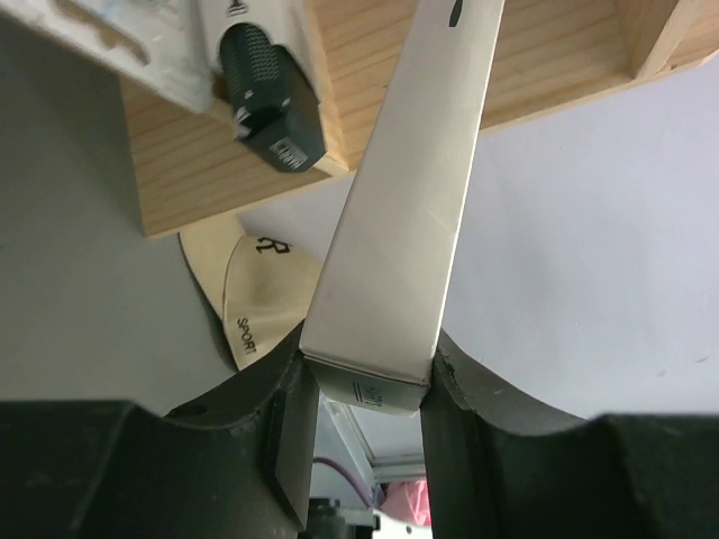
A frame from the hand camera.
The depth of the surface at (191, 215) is 40 cm.
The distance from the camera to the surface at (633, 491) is 3 cm.
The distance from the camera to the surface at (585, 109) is 46 cm.
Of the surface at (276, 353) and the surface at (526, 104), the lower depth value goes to the surface at (276, 353).
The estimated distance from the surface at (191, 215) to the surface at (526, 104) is 29 cm.
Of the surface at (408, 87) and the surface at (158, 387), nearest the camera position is the surface at (408, 87).
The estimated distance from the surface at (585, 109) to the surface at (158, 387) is 50 cm.
